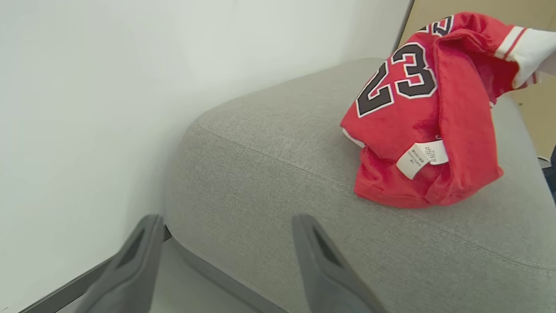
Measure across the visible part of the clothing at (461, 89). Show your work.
Real size ≈ 22.9 cm
Edge pixels: (379, 203), (510, 24)
Apparent size = √((510 − 379)² + (203 − 24)²) = 222 px
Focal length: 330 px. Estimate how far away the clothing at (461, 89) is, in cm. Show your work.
Distance from the camera = focal length × real size ÷ apparent size = 330 × 22.9 ÷ 222 = 34.0 cm
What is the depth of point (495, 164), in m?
0.322
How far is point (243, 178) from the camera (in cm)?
45.3
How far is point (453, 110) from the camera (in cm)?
32.9
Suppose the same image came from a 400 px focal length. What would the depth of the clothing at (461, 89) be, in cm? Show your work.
Distance from the camera = focal length × real size ÷ apparent size = 400 × 22.9 ÷ 222 = 41.3 cm
